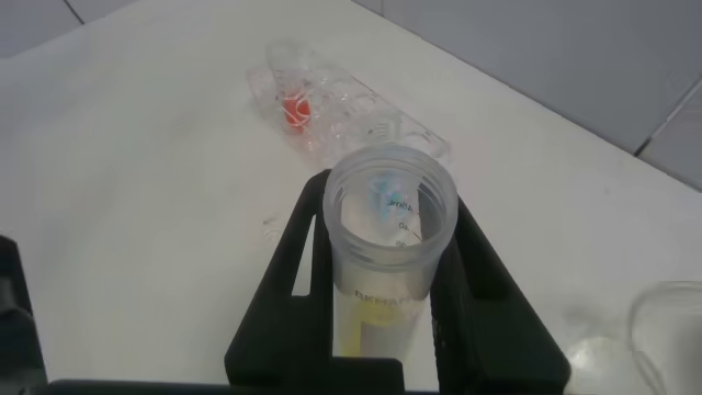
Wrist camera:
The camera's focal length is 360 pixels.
| the surface at column 61, row 109–the surface at column 24, row 123 distance (inches) | 2 |
| direct distance the surface at column 139, row 44–the surface at column 44, row 227 (inches) | 15 |
| the surface at column 108, row 17 z distance from camera (inches) | 27 |
| range to the surface at column 61, row 109 (inches) | 22 |
| dist the surface at column 318, row 158 to the surface at column 98, row 291 (inches) | 11 |
